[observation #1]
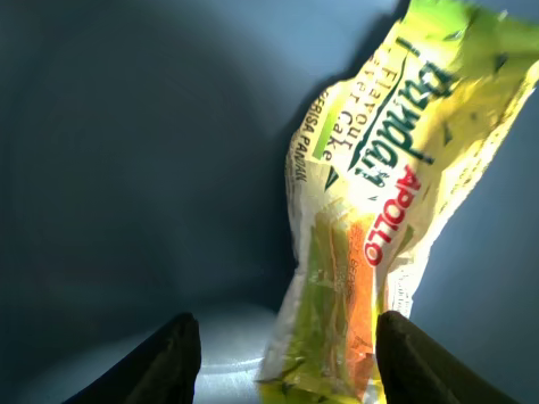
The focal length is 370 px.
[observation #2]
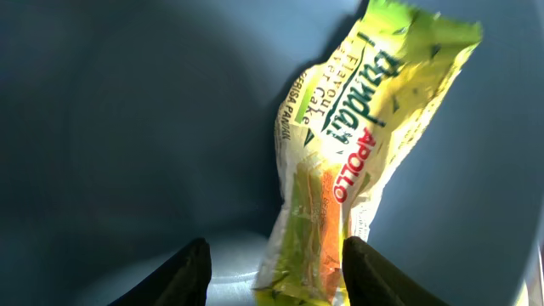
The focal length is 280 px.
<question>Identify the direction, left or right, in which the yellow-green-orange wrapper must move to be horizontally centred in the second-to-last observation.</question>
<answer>Left</answer>
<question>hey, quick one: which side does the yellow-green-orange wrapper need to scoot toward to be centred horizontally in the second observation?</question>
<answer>Left</answer>
